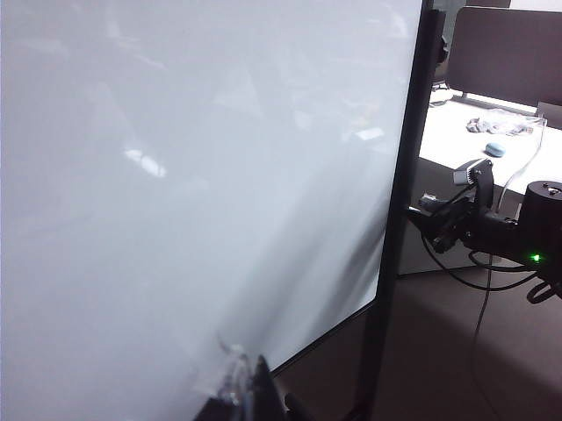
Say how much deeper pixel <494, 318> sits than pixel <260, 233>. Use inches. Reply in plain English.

Pixel <494, 318> sits 45.0 in further back.

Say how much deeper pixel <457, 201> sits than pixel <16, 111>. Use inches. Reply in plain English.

Pixel <457, 201> sits 13.1 in further back.

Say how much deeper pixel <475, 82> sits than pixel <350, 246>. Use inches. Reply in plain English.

Pixel <475, 82> sits 39.9 in further back.

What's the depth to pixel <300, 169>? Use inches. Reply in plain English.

Looks like 18.5 in.

